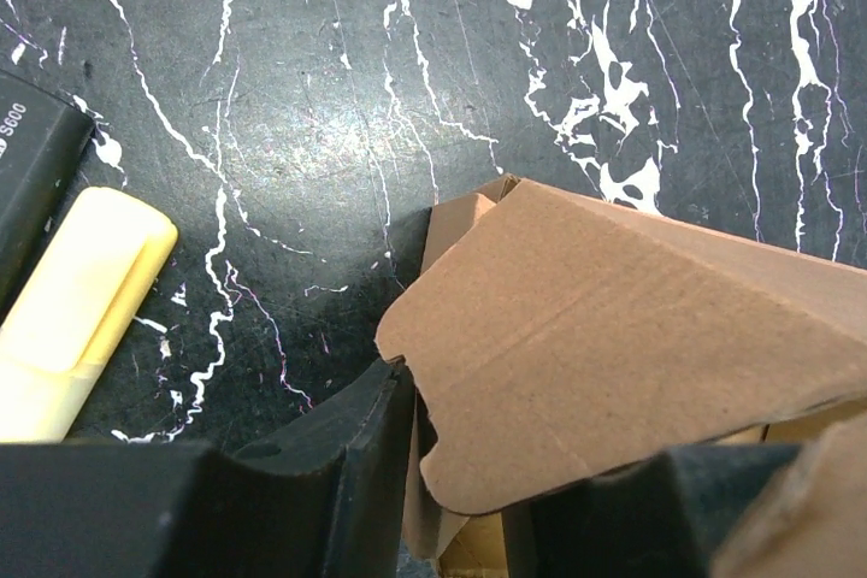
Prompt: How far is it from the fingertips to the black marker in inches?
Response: 4.6

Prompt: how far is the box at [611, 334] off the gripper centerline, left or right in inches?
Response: 1.0 right

